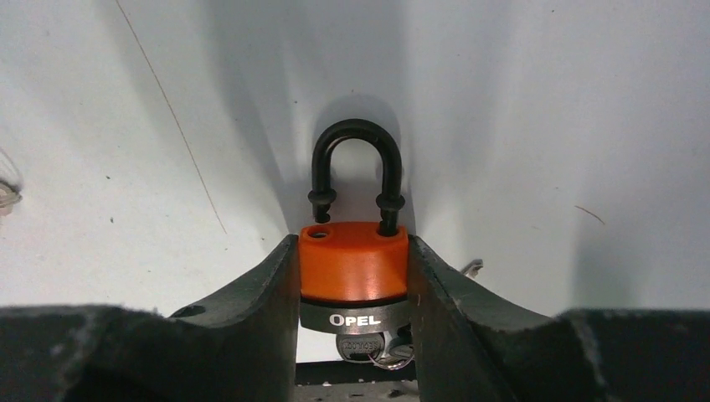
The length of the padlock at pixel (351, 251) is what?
approximately 3.0 inches
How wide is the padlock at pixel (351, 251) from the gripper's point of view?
approximately 1.4 inches
